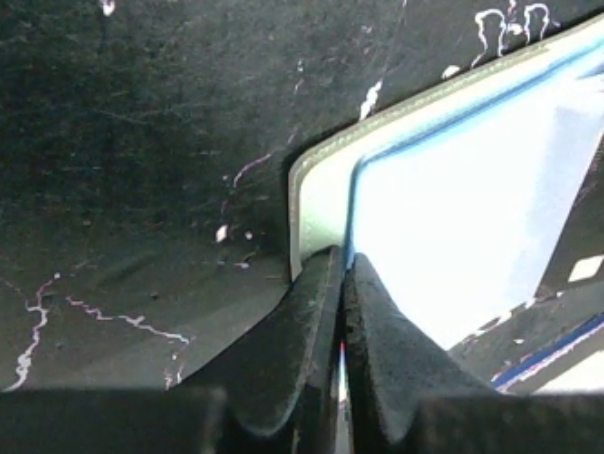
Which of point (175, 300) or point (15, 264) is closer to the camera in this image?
point (15, 264)

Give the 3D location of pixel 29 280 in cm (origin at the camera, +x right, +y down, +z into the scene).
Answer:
(-4.0, 0.8, 10.8)

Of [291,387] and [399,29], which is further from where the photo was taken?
[399,29]

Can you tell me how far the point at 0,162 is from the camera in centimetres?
8.9

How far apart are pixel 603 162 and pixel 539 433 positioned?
0.580 ft

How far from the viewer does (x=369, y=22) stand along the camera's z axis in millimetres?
106

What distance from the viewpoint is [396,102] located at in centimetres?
12.5

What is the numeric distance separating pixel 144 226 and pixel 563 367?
339mm

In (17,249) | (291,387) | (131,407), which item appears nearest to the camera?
(131,407)

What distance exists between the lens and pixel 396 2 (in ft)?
0.346

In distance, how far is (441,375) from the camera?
83 mm

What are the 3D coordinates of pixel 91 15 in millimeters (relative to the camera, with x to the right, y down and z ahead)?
(-24, -24, 80)

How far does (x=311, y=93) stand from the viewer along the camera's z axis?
0.111 m

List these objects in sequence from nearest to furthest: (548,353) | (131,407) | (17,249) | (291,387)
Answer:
(131,407)
(291,387)
(17,249)
(548,353)

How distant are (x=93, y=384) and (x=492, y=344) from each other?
18.6 centimetres

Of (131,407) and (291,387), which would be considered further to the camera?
(291,387)

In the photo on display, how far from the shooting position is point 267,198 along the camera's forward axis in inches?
4.92

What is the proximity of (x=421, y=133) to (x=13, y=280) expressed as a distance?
7.4cm

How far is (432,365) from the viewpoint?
85 millimetres

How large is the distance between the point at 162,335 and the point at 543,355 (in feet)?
0.852

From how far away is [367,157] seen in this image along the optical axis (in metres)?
0.128

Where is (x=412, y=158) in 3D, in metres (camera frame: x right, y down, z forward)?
(0.021, -0.013, 0.135)

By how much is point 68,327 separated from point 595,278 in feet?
0.779
